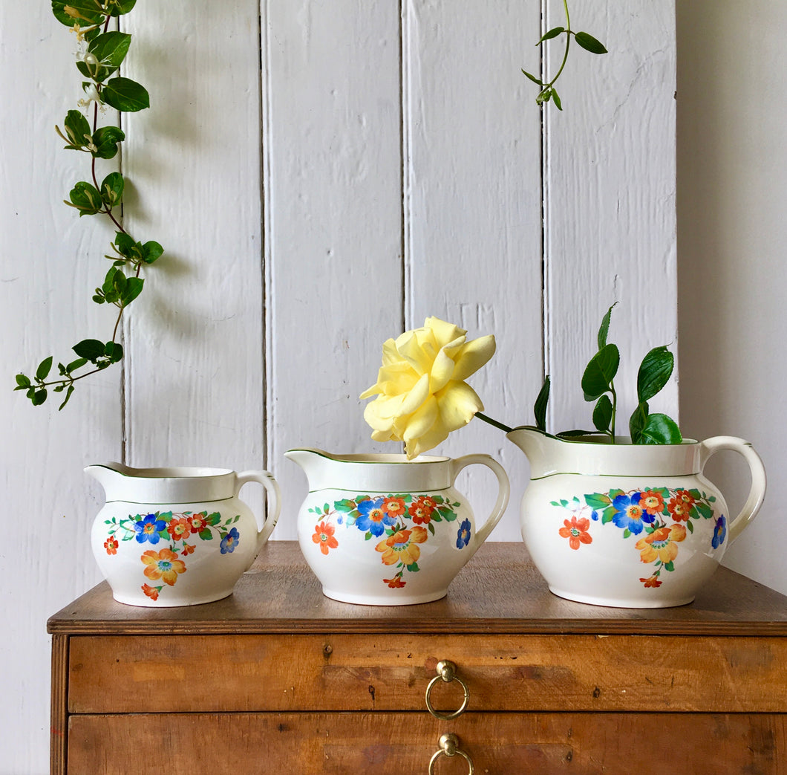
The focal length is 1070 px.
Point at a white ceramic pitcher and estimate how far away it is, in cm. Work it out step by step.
Location: (628, 517)
Edges: (522, 513), (750, 520)
Span in the image = sqrt((750 - 522)^2 + (520 - 513)^2) = 228 px
Real span: about 16.9 cm
Depth = focal length * real span / span in the image = 1070 * 16.9 / 228 = 79.3 cm
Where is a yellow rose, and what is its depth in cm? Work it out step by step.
Location: (427, 385)
Edges: (387, 440), (462, 330)
Span in the image = sqrt((462 - 387)^2 + (440 - 330)^2) = 133 px
Real span: about 9.8 cm
Depth = focal length * real span / span in the image = 1070 * 9.8 / 133 = 78.8 cm
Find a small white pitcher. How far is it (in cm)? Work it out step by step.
Location: (389, 524)
Edges: (298, 524), (497, 521)
Span in the image = sqrt((497 - 298)^2 + (524 - 521)^2) = 199 px
Real span: about 14.9 cm
Depth = focal length * real span / span in the image = 1070 * 14.9 / 199 = 80.1 cm
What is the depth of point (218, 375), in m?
1.022
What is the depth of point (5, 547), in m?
1.018
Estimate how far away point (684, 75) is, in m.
1.053
